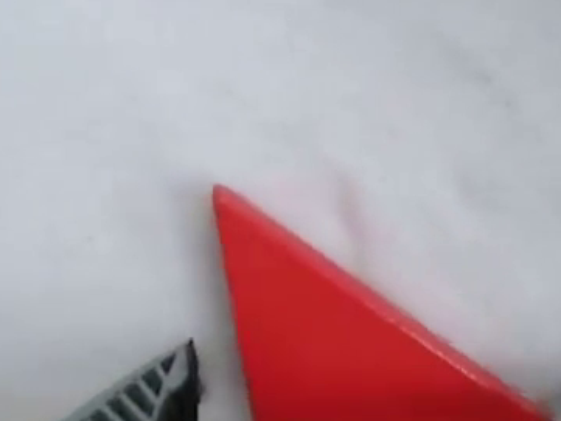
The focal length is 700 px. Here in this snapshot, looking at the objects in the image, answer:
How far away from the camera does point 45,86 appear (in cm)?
10.4

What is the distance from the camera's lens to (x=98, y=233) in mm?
110

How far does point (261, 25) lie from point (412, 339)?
0.050 m

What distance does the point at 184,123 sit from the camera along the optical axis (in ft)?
0.345

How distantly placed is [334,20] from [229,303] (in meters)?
0.046

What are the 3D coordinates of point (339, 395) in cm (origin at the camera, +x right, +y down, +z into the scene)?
(0.9, 2.8, 10.6)

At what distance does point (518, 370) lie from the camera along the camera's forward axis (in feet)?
0.379

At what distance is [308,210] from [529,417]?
44mm

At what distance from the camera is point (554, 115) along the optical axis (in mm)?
104

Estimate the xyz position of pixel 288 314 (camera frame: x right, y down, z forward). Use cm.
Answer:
(0.1, 1.5, 10.4)

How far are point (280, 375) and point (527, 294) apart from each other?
1.59 inches

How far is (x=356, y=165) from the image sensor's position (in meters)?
0.106

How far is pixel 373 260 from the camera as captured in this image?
11.0 centimetres

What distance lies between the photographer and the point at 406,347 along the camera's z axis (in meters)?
0.104

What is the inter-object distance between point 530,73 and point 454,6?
0.014m

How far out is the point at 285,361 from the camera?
10.6 centimetres

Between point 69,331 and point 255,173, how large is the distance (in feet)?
0.136

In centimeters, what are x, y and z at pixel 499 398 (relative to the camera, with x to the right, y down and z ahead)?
(3.2, 2.8, 10.5)
